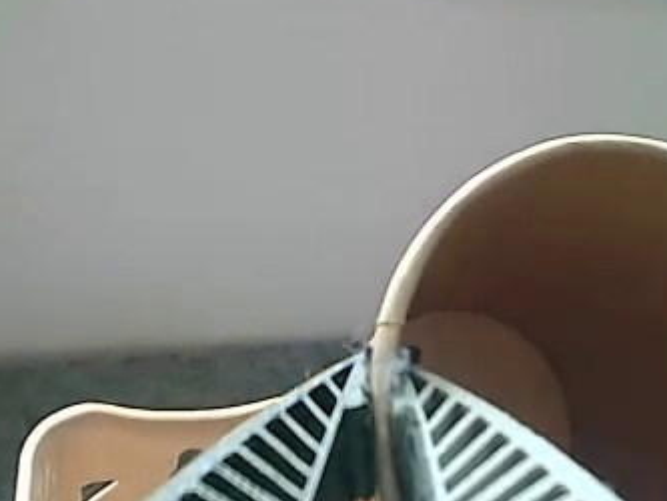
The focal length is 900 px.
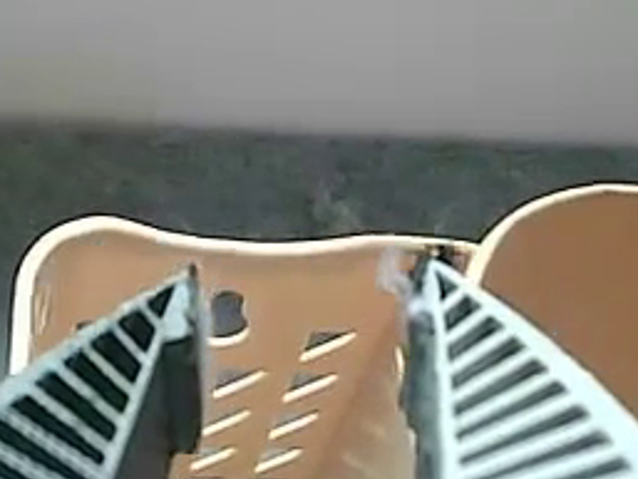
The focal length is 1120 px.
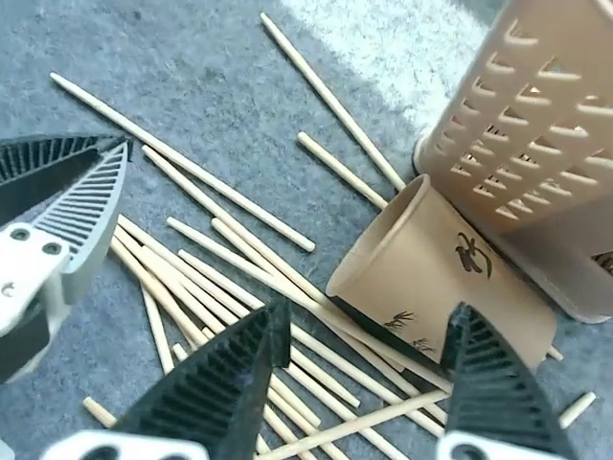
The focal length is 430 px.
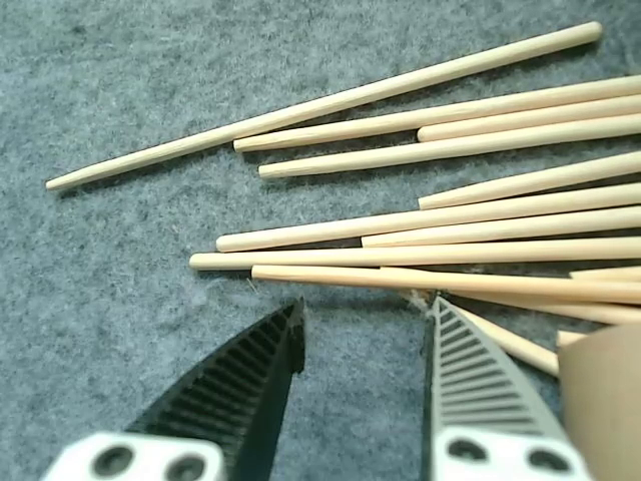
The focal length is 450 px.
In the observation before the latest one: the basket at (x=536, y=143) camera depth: 16.1 cm
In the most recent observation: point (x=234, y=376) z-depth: 9.7 cm
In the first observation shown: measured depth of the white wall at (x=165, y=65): 37.8 cm
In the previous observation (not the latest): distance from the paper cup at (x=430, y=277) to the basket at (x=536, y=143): 6.5 cm
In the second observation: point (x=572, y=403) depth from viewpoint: 10.6 cm
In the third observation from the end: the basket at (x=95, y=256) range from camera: 20.4 cm
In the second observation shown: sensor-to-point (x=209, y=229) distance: 41.8 cm
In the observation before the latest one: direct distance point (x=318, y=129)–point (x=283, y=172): 3.4 cm
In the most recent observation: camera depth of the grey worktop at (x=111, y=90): 17.4 cm
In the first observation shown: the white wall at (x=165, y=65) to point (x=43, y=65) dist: 4.7 cm
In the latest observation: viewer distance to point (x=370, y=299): 14.0 cm
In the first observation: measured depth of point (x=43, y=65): 36.8 cm
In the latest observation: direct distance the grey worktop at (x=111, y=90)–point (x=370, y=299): 12.6 cm
